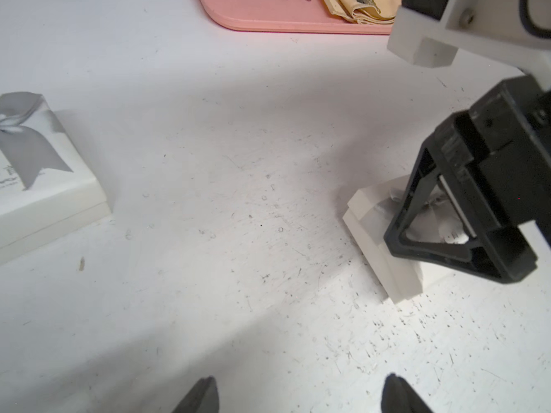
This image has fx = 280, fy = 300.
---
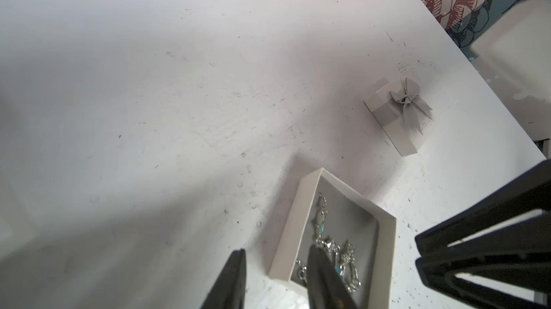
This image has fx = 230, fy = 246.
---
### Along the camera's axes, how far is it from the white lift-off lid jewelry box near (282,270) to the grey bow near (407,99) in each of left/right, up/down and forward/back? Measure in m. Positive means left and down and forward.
-0.145, -0.116, +0.115

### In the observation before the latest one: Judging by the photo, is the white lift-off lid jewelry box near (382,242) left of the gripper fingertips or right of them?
right

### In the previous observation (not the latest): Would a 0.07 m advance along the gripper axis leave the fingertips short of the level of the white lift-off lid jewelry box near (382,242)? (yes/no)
yes

